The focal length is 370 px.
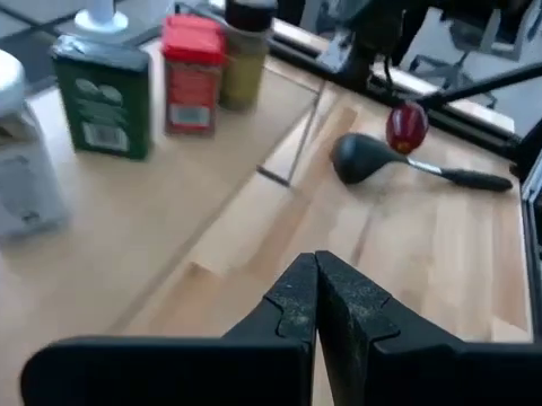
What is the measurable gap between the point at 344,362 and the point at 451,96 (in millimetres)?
727

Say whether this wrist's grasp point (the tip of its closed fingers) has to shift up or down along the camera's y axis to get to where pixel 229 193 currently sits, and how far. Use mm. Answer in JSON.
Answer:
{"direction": "up", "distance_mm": 28}

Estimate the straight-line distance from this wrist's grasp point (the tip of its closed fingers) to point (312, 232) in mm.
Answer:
369

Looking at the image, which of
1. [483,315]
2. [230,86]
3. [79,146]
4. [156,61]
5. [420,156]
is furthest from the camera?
[420,156]

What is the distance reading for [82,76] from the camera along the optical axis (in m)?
0.240

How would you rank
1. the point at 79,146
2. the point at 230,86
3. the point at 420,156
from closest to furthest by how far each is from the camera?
the point at 79,146
the point at 230,86
the point at 420,156

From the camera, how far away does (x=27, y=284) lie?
0.211m

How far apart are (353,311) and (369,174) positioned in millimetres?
483

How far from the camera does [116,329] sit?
20.5cm

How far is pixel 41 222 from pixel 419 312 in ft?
1.298

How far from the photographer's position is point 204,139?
32.7 cm

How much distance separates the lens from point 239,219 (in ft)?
1.525

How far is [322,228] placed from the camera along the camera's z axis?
484 millimetres

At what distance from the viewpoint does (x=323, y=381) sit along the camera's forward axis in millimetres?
353

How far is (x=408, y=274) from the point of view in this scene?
46.3 cm

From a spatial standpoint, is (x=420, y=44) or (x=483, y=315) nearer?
(x=483, y=315)

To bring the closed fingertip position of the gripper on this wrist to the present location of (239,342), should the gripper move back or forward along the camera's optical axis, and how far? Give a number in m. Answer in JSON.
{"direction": "back", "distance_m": 0.073}

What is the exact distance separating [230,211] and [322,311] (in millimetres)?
386

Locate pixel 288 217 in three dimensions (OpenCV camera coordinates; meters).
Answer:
(0.023, 0.019, 0.485)

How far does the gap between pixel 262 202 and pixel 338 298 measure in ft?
1.368

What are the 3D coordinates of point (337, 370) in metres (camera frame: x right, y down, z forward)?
(0.015, 0.037, 0.080)

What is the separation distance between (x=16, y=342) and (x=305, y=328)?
194 millimetres

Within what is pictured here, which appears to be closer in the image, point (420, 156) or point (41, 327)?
point (41, 327)

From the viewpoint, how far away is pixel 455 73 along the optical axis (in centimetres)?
280.4

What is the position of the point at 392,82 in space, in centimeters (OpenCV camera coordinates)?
(25.7, -25.4, 76.8)

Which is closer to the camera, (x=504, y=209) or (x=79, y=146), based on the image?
(x=79, y=146)

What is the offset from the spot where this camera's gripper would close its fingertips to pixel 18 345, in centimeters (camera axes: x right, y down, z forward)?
(-14.3, 5.4, 8.0)
